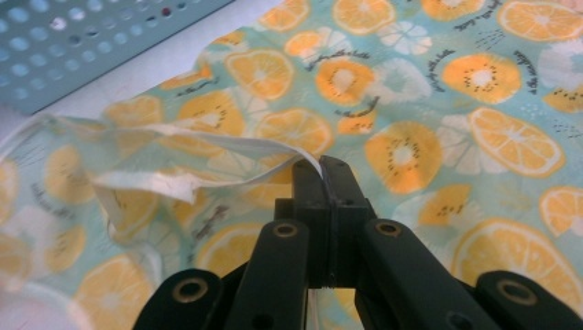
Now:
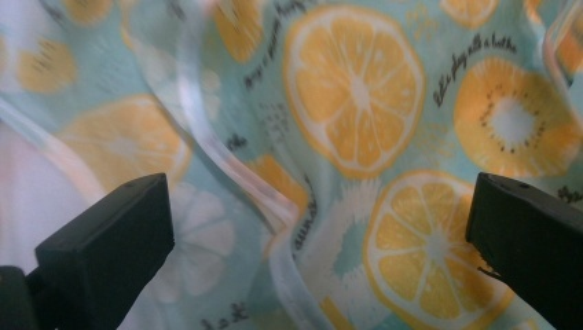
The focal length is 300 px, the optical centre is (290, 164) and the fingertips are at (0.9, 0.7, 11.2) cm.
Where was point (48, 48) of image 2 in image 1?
[62, 237]
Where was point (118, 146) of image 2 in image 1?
[109, 300]
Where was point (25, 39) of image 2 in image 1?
[46, 240]
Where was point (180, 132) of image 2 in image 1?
[149, 285]
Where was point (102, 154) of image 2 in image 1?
[98, 310]
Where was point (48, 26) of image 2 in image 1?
[59, 224]
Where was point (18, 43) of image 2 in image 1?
[42, 244]
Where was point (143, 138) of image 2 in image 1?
[125, 290]
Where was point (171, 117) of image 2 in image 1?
[143, 273]
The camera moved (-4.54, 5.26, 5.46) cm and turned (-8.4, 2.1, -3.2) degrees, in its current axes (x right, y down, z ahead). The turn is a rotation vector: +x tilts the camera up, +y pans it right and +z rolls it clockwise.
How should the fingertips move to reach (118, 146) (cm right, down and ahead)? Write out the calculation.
Match in image 1: (109, 300)
Lens distortion: small
Without the rotation = (109, 300) rotated by (8.4, -2.1, 3.2) degrees = (97, 242)
Shift in y = 242 - 146 = 96 px
Pixels from centre = 242 - 164 = 78 px
Depth = (focal length · move down - pixels from centre · move ahead) / shift = (300 · 5.26 - 78 · 5.46) / 96 = (1578 - 425.88) / 96 = 1152.12 / 96 = 12.0 cm
Right of the camera = (x - centre x) · depth / focal length = (118 - 290) · 12.0 / 300 = -6.9 cm
Down from the camera = (y - centre y) · depth / focal length = (146 - 164) · 12.0 / 300 = -0.7 cm
From the fingertips = (right, down, depth) - fingertips = (-6.9, -0.7, 12.0) - (0.9, 0.7, 11.2) = (-7.8, -1.4, 0.8) cm
Between the fingers? no
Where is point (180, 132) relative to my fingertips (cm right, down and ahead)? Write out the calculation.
Match in image 1: (149, 285)
Lens distortion: small
Without the rotation = (149, 285) rotated by (8.4, -2.1, 3.2) degrees = (137, 230)
Shift in y = 230 - 132 = 98 px
Pixels from centre = 230 - 164 = 66 px
Depth = (focal length · move down - pixels from centre · move ahead) / shift = (300 · 5.26 - 66 · 5.46) / 98 = (1578 - 360.36) / 98 = 1217.64 / 98 = 12.4 cm
Right of the camera = (x - centre x) · depth / focal length = (180 - 290) · 12.4 / 300 = -4.5 cm
Down from the camera = (y - centre y) · depth / focal length = (132 - 164) · 12.4 / 300 = -1.3 cm
From the fingertips = (right, down, depth) - fingertips = (-4.5, -1.3, 12.4) - (0.9, 0.7, 11.2) = (-5.4, -2.0, 1.2) cm
Between the fingers? no
